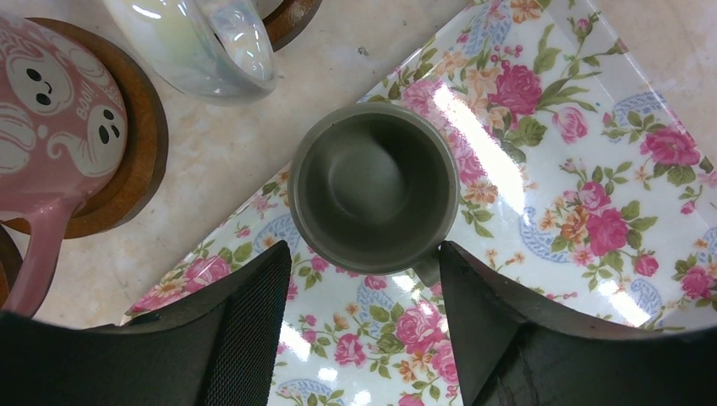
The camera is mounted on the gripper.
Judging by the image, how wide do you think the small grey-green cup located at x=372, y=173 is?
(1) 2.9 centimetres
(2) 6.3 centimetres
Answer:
(2)
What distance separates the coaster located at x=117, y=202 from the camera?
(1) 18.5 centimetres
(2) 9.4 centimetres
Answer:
(1)
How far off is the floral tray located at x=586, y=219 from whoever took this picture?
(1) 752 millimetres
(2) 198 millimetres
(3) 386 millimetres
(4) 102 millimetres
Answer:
(2)
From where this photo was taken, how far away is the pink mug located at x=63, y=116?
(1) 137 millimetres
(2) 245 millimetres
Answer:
(1)
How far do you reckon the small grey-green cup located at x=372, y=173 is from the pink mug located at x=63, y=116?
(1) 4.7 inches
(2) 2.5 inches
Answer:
(1)
